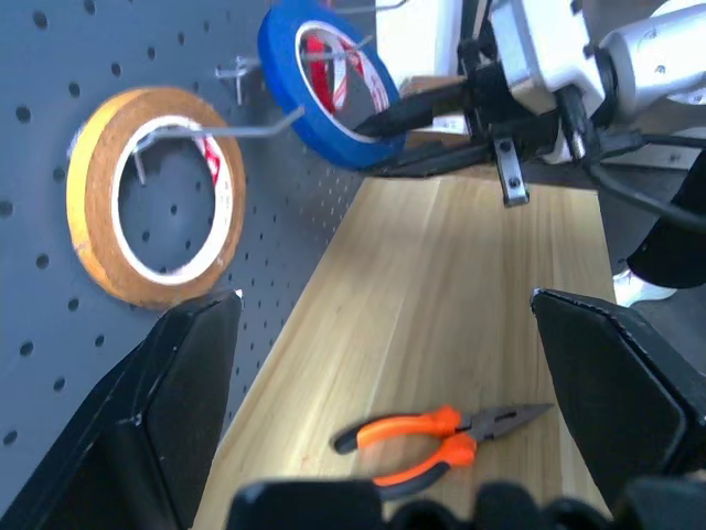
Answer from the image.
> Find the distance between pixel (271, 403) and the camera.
About 30.9 cm.
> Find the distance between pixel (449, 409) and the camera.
About 29.3 cm.
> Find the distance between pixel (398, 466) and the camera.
About 26.9 cm.
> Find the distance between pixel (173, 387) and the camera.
About 6.7 cm.
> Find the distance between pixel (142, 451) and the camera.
About 6.0 cm.
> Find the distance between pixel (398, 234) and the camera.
About 43.2 cm.
